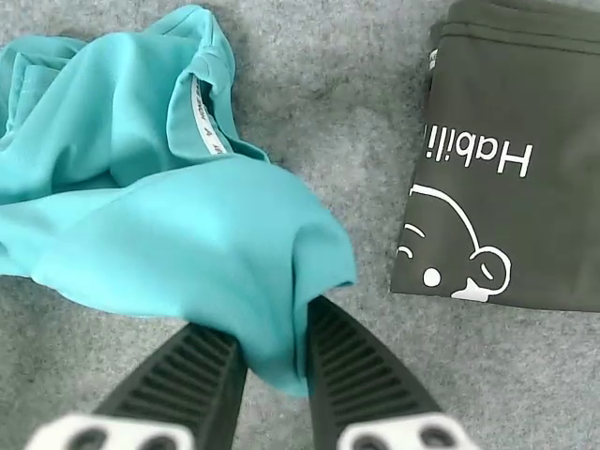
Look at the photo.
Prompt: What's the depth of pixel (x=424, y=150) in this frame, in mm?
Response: 239 millimeters

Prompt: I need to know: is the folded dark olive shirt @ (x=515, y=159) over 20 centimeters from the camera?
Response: yes

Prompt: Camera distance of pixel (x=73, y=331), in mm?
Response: 276 millimeters

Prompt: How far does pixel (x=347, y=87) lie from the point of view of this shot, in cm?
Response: 26.2 centimeters

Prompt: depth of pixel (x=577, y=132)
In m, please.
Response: 0.244 meters

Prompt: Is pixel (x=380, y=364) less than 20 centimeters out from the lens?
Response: yes

